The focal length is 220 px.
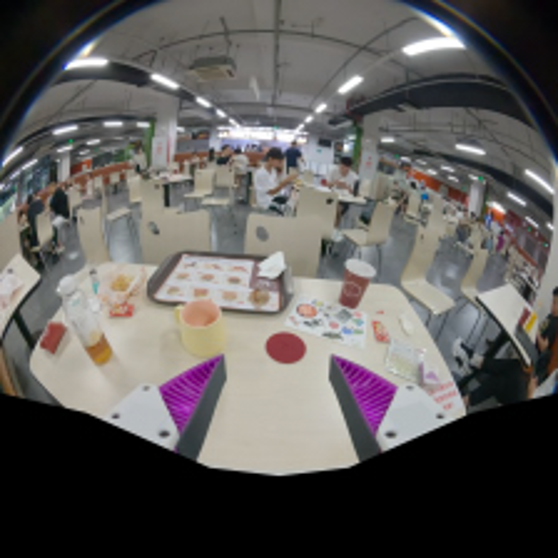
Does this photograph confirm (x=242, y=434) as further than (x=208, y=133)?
No

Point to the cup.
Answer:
(203, 325)

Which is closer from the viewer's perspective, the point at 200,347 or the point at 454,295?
the point at 200,347

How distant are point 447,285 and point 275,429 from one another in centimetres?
339.9

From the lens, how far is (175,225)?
87.8cm

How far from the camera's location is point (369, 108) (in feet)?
13.729

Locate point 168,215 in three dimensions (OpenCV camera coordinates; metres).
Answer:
(-0.501, -0.283, 0.861)

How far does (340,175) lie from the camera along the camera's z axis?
8.688 ft

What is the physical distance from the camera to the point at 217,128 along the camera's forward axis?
243.62 inches

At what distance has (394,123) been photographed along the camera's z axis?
5019 mm

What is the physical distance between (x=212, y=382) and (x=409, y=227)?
628.8cm

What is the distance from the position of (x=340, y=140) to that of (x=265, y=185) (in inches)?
249.12

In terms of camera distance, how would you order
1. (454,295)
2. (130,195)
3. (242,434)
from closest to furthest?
1. (242,434)
2. (454,295)
3. (130,195)

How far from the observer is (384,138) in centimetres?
599.1

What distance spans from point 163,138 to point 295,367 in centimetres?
809.3

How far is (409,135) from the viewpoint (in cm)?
533.2

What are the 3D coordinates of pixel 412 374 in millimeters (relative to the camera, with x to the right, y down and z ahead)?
(318, 231, 410)

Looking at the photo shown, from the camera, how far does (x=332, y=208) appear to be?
5.883ft
